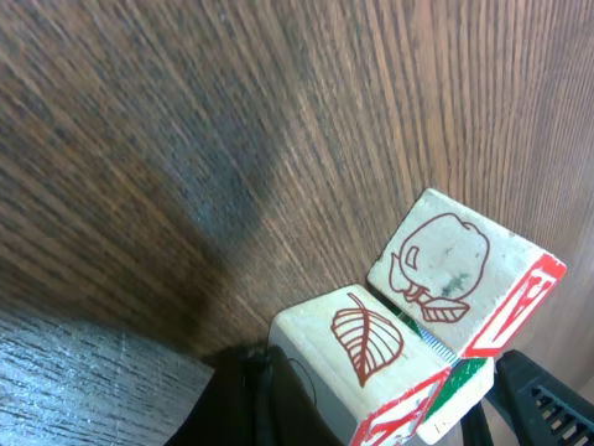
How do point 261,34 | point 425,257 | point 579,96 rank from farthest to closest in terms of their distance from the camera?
point 579,96, point 425,257, point 261,34

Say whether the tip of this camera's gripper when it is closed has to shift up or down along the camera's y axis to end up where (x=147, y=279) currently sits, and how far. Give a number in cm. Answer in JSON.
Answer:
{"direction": "up", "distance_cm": 2.4}

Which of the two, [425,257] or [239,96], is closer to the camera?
[239,96]

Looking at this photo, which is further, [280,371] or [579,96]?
[579,96]

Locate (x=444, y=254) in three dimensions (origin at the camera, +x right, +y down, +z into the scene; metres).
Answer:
(0.035, 0.008, 0.099)

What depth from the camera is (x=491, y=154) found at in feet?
0.384

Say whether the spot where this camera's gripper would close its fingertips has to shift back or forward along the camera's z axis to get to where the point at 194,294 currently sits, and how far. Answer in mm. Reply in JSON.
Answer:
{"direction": "back", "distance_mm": 19}

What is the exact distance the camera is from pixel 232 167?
66 mm

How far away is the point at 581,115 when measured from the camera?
0.140 metres

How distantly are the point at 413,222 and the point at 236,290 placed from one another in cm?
5.0

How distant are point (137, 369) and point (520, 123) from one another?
117mm

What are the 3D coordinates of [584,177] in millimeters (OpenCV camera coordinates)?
(117, -18, 175)

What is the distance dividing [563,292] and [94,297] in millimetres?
291

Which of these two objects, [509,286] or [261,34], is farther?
[509,286]

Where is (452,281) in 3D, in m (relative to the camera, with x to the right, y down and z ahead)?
(0.036, 0.014, 0.097)

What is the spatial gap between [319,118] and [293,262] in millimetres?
32

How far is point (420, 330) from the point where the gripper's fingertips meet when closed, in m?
0.041

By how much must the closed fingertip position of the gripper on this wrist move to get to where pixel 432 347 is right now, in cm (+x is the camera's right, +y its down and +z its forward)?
(4.2, -0.4, 0.4)

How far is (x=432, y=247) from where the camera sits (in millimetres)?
102

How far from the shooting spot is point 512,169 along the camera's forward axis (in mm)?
131

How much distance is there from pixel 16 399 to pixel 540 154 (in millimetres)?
154

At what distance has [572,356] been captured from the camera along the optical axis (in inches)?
18.56

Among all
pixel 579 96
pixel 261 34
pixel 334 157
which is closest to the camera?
pixel 261 34

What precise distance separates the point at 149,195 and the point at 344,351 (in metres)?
0.054

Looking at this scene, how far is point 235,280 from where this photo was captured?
0.264 ft

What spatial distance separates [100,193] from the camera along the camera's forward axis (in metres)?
0.054

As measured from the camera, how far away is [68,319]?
61 millimetres
